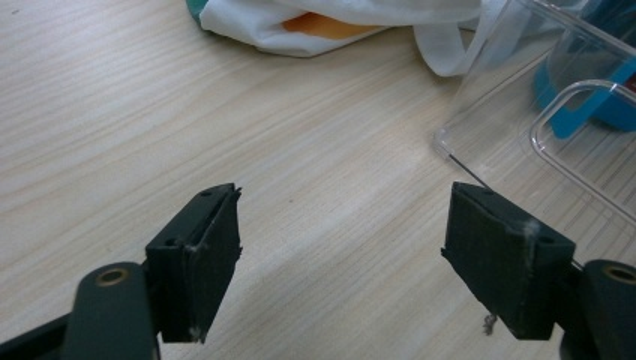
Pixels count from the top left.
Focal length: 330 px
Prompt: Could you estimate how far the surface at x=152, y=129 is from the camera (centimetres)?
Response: 15.9 cm.

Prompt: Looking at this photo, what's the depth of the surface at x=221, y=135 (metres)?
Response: 0.160 m.

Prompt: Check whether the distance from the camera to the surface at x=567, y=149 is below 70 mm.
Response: Nope.

